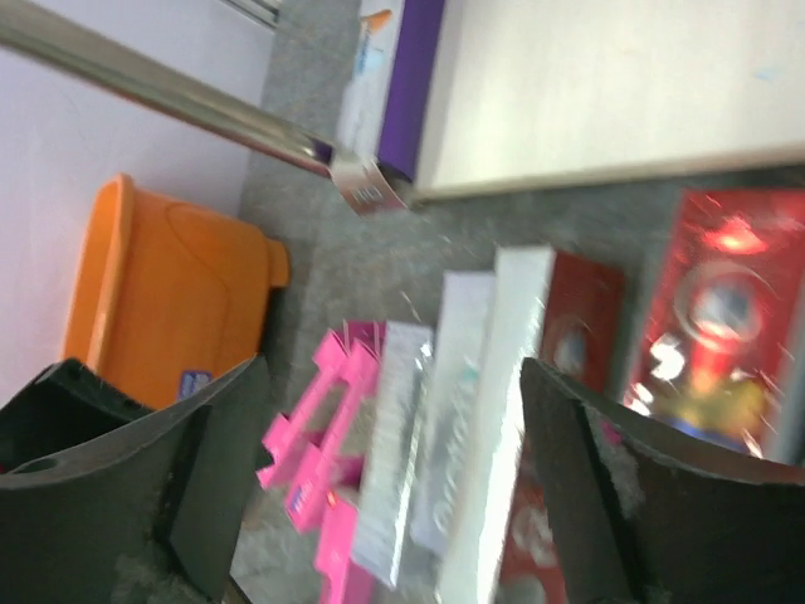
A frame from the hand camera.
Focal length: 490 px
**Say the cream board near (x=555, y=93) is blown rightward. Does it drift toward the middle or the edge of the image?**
The edge.

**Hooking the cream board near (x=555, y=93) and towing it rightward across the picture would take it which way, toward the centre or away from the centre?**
Away from the centre.

